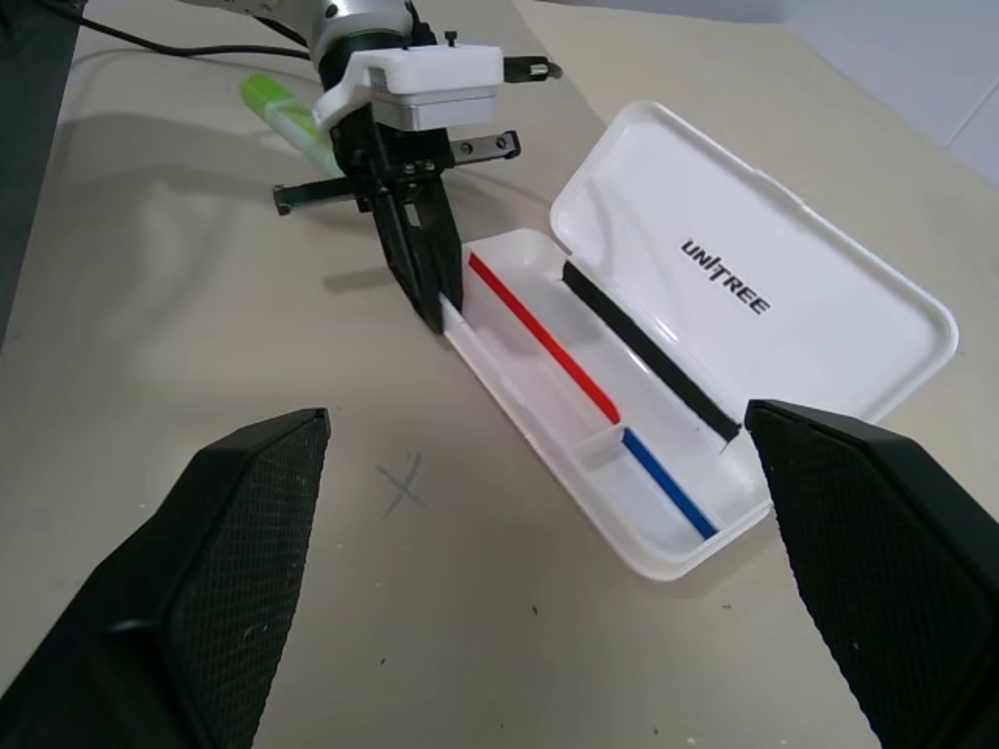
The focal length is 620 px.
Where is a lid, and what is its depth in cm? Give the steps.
Location: (765, 303)
Edges: (580, 169), (895, 404)
Span in pixels = sqrt((895 - 580)**2 + (404 - 169)**2) = 393 px
True span ~ 19.0 cm
Depth = focal length * true span / span in pixels = 620 * 19.0 / 393 = 30.0 cm
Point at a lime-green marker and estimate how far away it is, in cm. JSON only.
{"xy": [272, 102], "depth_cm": 38.3}
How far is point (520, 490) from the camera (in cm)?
26.4
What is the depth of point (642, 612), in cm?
23.8
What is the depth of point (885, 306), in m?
0.258
